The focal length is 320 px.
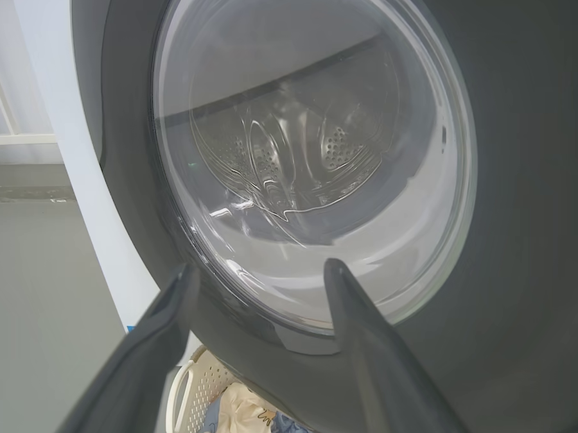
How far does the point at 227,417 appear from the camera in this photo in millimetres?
472

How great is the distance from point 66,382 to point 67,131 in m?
0.48

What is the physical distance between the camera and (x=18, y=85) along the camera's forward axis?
0.97 meters

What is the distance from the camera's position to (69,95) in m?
0.34

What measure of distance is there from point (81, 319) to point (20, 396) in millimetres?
186

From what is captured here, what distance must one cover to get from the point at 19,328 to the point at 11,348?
5.7cm

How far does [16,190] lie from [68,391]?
0.90 meters

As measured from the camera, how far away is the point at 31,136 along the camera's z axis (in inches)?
41.74

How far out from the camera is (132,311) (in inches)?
20.28

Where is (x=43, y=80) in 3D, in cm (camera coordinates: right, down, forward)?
(-27.3, -15.2, 32.8)

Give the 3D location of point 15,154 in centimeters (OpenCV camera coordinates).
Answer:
(-106.4, -24.0, 114.7)

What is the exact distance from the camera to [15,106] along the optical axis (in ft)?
3.29

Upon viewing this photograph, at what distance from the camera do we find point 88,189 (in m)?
0.40

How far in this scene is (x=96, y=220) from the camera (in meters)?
0.43

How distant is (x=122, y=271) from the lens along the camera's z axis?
472 mm

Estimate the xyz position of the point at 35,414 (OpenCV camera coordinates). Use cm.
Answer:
(-43.5, 34.1, 50.5)
